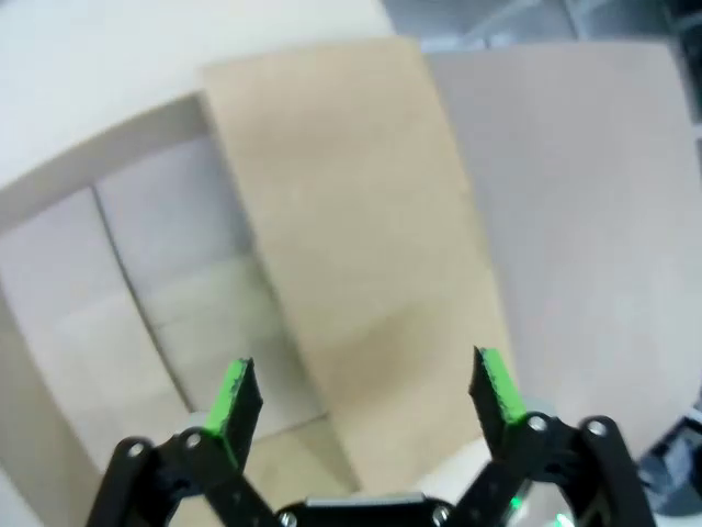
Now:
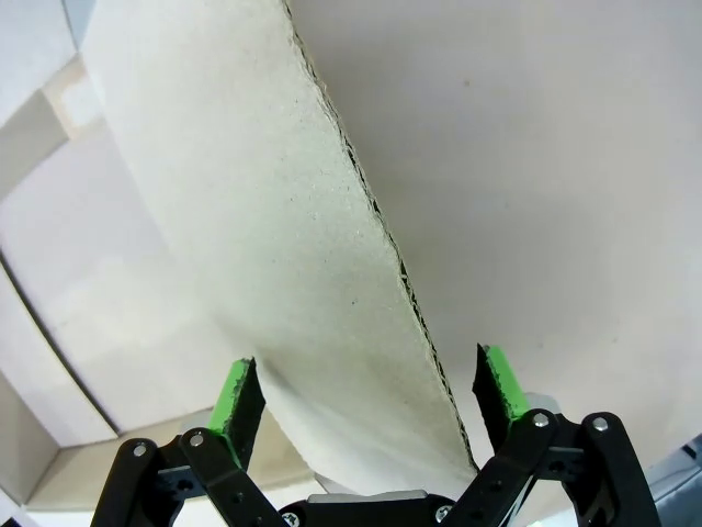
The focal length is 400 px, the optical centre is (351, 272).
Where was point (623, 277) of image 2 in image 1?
[641, 268]
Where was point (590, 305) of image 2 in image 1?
[625, 289]
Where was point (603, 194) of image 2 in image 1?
[629, 210]
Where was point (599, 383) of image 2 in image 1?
[631, 354]
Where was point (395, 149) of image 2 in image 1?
[525, 169]
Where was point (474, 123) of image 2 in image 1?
[565, 157]
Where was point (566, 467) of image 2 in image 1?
on the gripper
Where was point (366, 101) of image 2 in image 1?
[509, 134]
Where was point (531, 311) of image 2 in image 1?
[595, 292]
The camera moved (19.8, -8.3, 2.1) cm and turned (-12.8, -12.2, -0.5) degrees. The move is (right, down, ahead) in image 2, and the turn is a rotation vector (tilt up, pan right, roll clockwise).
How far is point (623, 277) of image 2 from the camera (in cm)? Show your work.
Match in image 1: (641, 268)
Lens distortion: too large to triangulate
Depth: about 27.7 cm
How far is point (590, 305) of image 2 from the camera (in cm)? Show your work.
Match in image 1: (625, 289)
Lens distortion: too large to triangulate
Depth: about 28.6 cm
